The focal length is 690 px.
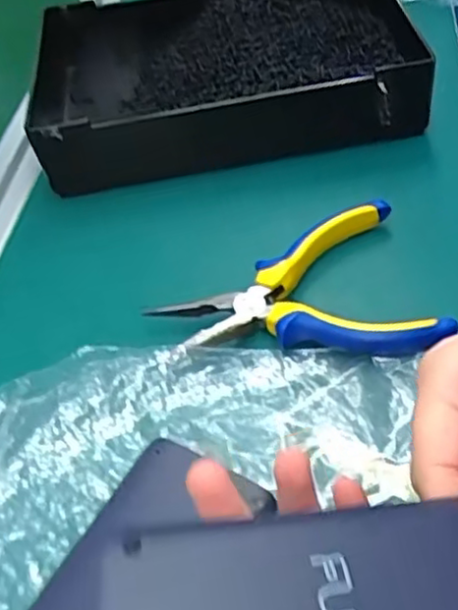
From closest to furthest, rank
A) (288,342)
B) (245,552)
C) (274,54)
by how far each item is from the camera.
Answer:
(245,552) < (288,342) < (274,54)

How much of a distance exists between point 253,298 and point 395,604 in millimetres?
207

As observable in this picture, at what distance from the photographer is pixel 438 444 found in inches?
8.30

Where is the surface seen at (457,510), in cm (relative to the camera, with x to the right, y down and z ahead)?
(6.5, 5.8, 19.4)

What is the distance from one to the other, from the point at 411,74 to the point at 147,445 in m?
0.267

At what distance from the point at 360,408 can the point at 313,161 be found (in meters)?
0.188

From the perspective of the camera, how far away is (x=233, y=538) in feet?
0.621

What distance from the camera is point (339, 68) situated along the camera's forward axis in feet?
1.540

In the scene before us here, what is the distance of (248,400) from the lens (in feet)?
1.116

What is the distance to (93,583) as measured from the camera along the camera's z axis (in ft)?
0.972

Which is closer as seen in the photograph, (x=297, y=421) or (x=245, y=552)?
(x=245, y=552)

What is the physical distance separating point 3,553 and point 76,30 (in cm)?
37.5

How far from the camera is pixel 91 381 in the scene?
34.9cm

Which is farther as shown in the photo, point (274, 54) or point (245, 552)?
point (274, 54)

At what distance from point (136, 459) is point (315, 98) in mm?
238

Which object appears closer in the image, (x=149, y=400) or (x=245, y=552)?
(x=245, y=552)

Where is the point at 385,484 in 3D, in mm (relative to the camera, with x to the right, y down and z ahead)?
(69, 79, 303)

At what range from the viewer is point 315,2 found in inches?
19.94

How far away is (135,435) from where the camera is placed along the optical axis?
337mm

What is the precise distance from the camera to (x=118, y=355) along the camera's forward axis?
356 mm

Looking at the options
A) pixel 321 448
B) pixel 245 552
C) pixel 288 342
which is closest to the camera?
pixel 245 552

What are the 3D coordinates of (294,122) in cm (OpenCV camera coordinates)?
(4.2, -11.6, 42.7)

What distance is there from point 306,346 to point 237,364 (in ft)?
0.120
